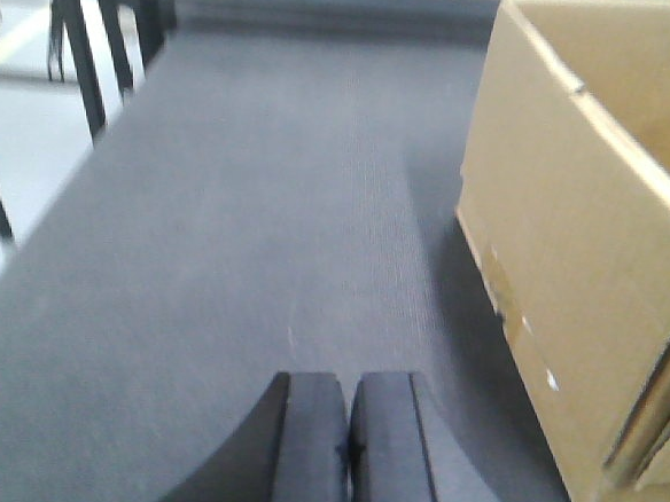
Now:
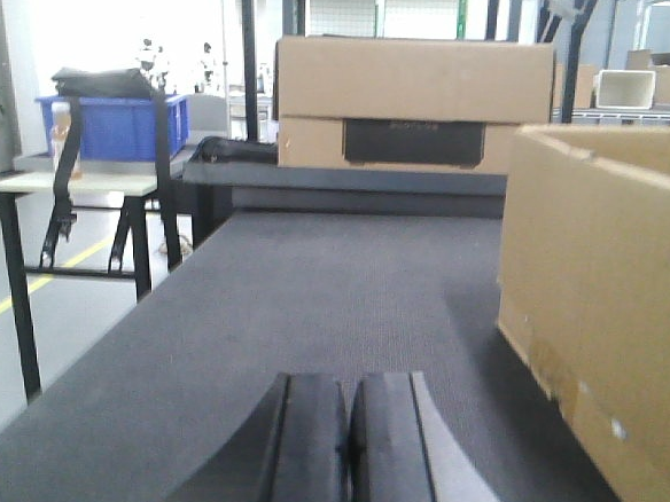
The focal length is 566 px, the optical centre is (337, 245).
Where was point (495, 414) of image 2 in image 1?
[440, 329]
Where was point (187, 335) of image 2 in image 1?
[132, 223]
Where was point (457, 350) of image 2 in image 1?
[412, 245]
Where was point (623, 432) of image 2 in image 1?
[556, 387]
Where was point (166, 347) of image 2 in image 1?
[111, 241]
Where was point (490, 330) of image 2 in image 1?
[448, 219]
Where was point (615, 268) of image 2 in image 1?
[578, 240]
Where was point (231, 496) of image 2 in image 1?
on the gripper
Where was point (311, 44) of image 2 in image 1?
out of view
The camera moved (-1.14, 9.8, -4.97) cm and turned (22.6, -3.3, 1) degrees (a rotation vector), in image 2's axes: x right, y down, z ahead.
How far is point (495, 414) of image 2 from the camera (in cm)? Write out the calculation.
Same point in image 1: (440, 329)
Lens distortion: small
Corrected for the turn = (440, 329) rotated by (-22.6, 3.3, -1) degrees = (497, 586)
Shift in y = 586 − 414 = 172 px
Pixels from centre = 586 − 245 = 341 px
Depth = (focal length × move down − pixels from centre × move ahead) ÷ shift = (566 × 9.8 − 341 × (-4.97)) ÷ 172 = (5546.8 − (-1694.77)) ÷ 172 = 7241.57 ÷ 172 = 42.1 cm
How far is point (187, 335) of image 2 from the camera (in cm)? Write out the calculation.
Same point in image 1: (132, 223)
Lens distortion: small
Corrected for the turn = (132, 223) rotated by (-22.6, 3.3, -1) degrees = (158, 457)
Shift in y = 457 − 335 = 122 px
Pixels from centre = 457 − 245 = 212 px
Depth = (focal length × move down − pixels from centre × move ahead) ÷ shift = (566 × 9.8 − 212 × (-4.97)) ÷ 122 = (5546.8 − (-1053.64)) ÷ 122 = 6600.44 ÷ 122 = 54.1 cm
